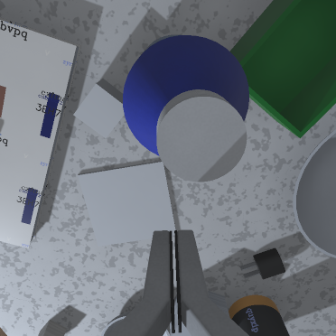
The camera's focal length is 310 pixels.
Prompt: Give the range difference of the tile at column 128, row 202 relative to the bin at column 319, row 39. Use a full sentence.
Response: The tile at column 128, row 202 sits deeper in the scene than the bin at column 319, row 39, by 0.062m.

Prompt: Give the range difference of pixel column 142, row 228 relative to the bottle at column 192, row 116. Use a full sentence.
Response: Pixel column 142, row 228 sits deeper in the scene than the bottle at column 192, row 116, by 0.258m.

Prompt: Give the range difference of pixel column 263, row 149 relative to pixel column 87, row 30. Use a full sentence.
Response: Pixel column 263, row 149 sits deeper in the scene than pixel column 87, row 30, by 0.052m.

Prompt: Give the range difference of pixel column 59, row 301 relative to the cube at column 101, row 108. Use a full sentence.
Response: Pixel column 59, row 301 sits deeper in the scene than the cube at column 101, row 108, by 0.132m.

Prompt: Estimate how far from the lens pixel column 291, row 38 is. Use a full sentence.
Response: The estimated depth of pixel column 291, row 38 from the camera is 0.282m.

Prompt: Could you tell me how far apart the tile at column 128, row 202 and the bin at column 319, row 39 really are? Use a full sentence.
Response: In the real scene, the tile at column 128, row 202 and the bin at column 319, row 39 are separated by 0.247m, point to point.

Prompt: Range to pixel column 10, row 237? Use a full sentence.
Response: The distance from the camera to pixel column 10, row 237 comes out to 0.341m.

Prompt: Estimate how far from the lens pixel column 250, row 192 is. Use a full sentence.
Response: The camera is separated from pixel column 250, row 192 by 0.348m.

